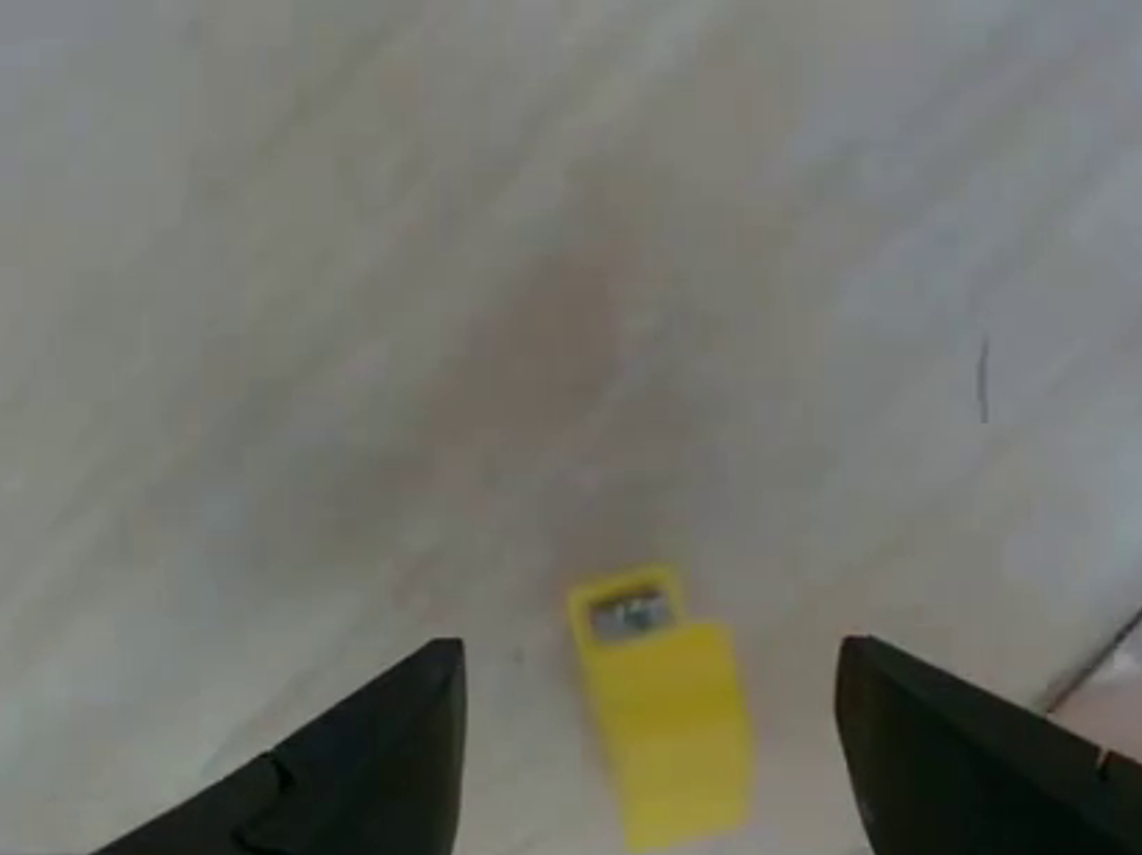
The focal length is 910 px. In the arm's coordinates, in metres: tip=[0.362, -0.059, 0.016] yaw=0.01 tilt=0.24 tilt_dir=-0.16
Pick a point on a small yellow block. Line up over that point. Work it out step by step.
Small yellow block: at (658, 658)
Spot straight below the gripper: (601, 591)
Offset right in the picture ≈ 0.008 m
Offset up in the picture ≈ -0.012 m
Picture right, in the arm's axes = (cos(yaw), sin(yaw)) = (cos(0.01), sin(0.01)) = (1.000, 0.010)
Picture up, in the arm's axes = (-sin(yaw), cos(yaw)) = (-0.010, 1.000)
Move = offset right * picture right + offset up * picture up = 0.008 * (1.000, 0.010) + (-0.012) * (-0.010, 1.000) = (0.008, -0.012) m
New position = tip + move = (0.362, -0.059) + (0.008, -0.012) = (0.370, -0.071) m
Length of the move = sqrt(0.008^2 + (-0.012)^2) = 0.014 m
Lined up already (within 0.02 m)? 0.014 < 0.02, so yes
